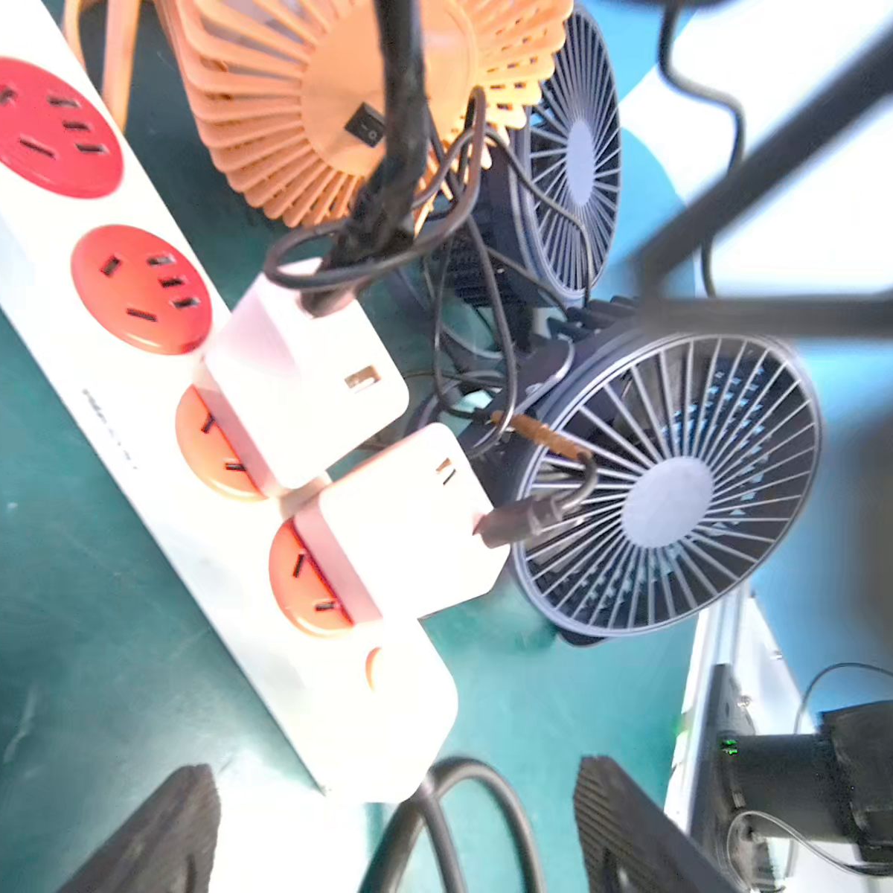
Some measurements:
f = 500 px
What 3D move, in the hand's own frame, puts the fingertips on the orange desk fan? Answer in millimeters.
Left by 32 mm / up by 117 mm / forward by 104 mm
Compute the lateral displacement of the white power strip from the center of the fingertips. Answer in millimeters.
Left by 10 mm
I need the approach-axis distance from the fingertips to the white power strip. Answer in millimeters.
Around 28 mm
